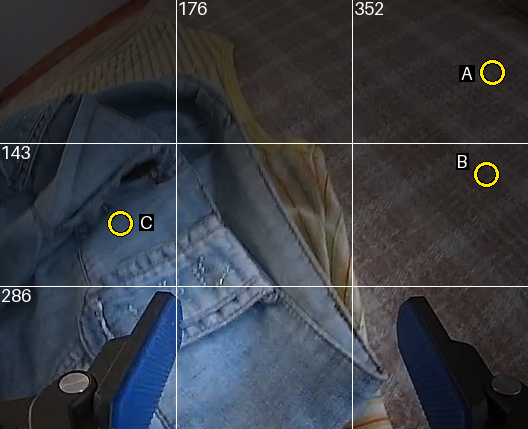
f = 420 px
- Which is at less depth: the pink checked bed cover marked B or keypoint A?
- the pink checked bed cover marked B
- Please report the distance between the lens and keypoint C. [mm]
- 232 mm
